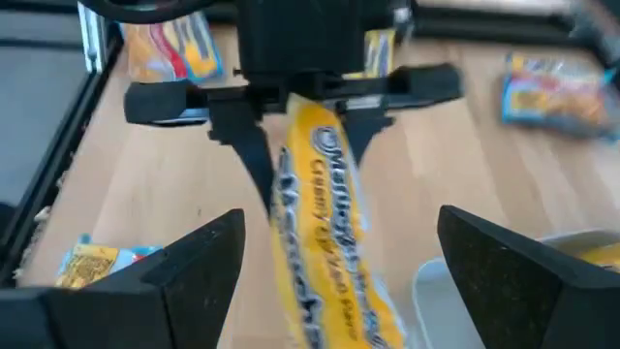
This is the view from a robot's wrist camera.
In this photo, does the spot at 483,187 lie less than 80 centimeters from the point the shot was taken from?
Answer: Yes.
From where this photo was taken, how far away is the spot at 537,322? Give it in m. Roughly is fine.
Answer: ~0.07 meters.
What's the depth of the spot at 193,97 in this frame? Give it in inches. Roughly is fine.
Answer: ~6 inches.
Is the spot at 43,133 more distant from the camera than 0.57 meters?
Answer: No.
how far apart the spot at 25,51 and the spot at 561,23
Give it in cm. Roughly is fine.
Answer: ~82 centimeters.
